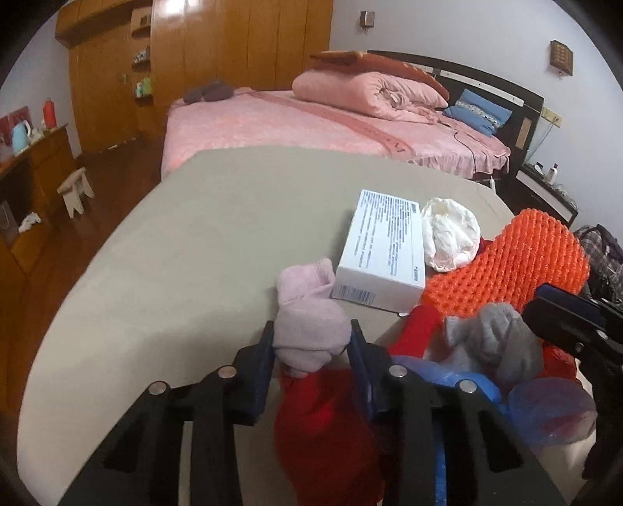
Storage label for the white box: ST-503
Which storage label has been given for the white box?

ST-503

How far off is the pink wad at (310, 331) from whoever took this picture, in millimeters? Roughly is fine. Spell it out.

One hundred one millimetres.

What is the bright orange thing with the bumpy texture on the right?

It looks like a flexible piece of textured orange material, though its exact purpose isn't clear.

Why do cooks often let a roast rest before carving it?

Resting helps the meat hold on to more of its juices when it is cut.

teleop here, will the pink wad at (310, 331) fit between the pads at 52 millimetres open?

Yes.

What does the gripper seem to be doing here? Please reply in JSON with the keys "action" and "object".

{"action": "grasping or handling", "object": "pale pink crumpled cloth"}

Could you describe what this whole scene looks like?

A black two-fingered gripper reaches over a pale surface holding a small pile of mixed items, including crumpled cloth, a printed white box and a bumpy orange piece. Behind it is a bedroom with a pink-covered bed, wooden cabinets and a dark wooden floor.

